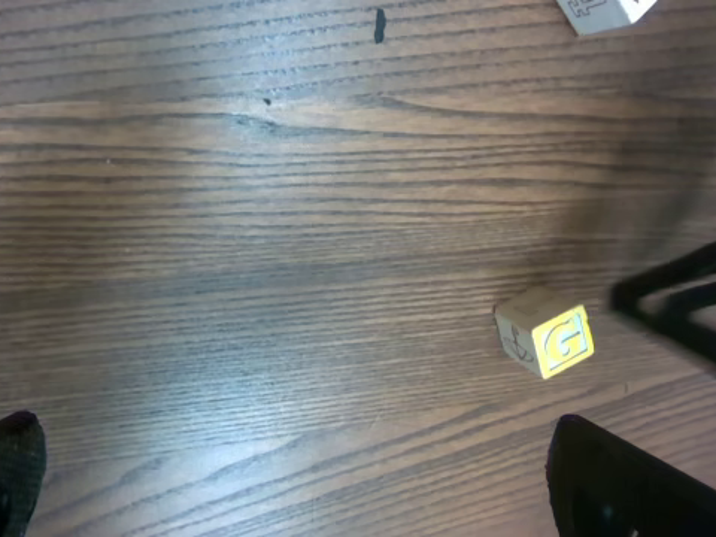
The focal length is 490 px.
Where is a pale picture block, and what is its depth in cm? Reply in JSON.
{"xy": [542, 319], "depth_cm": 22.7}
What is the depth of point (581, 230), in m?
0.251
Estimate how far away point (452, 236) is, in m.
0.236
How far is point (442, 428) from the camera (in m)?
0.268
